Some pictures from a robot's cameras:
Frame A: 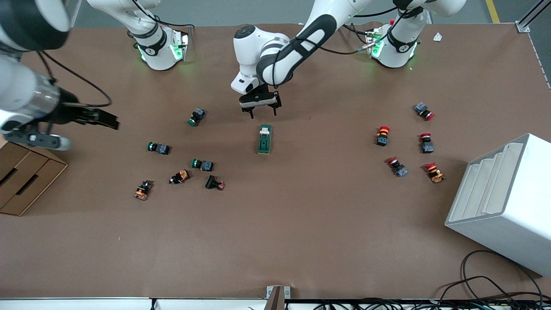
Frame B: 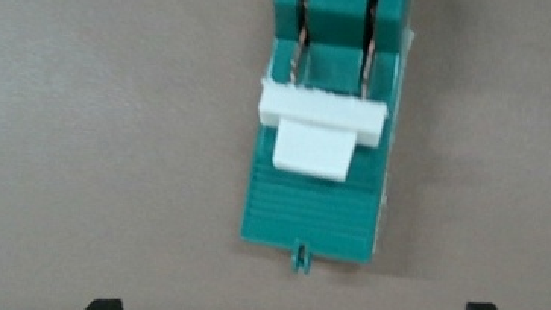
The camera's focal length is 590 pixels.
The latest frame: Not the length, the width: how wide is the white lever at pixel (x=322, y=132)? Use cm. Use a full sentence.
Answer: The width of the white lever at pixel (x=322, y=132) is 2.5 cm.
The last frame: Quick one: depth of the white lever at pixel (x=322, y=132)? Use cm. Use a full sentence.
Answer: In camera coordinates, the white lever at pixel (x=322, y=132) has a depth of 17.9 cm.
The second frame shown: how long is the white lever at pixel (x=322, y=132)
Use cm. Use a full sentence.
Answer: The longest side of the white lever at pixel (x=322, y=132) is approximately 3.7 cm.
